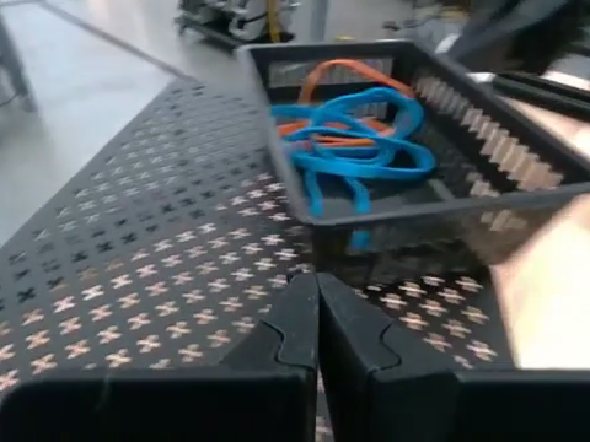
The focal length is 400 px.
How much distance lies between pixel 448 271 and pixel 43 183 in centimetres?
204.6

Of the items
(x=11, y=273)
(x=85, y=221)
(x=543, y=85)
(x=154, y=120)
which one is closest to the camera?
(x=11, y=273)

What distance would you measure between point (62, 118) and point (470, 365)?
8.536 ft

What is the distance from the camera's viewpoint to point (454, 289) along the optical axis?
6.75 inches

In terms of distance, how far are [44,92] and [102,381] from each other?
299.9 cm

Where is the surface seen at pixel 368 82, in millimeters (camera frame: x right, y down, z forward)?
(47, -90, 262)

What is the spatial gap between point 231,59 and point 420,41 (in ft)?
9.608

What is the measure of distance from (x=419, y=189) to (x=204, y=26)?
10.836 feet

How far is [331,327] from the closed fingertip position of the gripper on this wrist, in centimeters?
2.8

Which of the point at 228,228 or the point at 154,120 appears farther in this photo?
the point at 154,120

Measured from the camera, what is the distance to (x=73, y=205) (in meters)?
0.197

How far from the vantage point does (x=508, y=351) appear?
0.150 m

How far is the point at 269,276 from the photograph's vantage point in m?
0.167

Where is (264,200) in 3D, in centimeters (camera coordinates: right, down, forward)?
(-1.6, -1.1, 20.7)

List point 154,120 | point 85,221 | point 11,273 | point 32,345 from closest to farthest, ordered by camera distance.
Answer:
1. point 32,345
2. point 11,273
3. point 85,221
4. point 154,120

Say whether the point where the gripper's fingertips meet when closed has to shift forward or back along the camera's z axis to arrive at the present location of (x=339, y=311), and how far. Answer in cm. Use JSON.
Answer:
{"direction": "back", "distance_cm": 2.9}

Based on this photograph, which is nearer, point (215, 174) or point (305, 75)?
point (215, 174)

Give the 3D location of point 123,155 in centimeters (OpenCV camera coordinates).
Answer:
(-10.2, -3.9, 23.2)

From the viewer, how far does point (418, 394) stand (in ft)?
0.145

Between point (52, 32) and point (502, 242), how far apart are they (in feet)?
13.351

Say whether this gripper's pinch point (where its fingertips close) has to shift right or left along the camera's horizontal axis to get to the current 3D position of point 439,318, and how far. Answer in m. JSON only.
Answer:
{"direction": "right", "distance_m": 0.051}

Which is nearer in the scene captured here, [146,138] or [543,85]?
[146,138]

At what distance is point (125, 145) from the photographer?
0.242m

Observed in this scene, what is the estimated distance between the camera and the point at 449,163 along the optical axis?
227mm

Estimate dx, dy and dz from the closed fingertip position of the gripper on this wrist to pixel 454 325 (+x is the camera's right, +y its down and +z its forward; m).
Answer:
(0.056, 0.021, 0.048)

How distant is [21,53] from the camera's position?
9.487ft

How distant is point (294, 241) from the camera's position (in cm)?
18.6
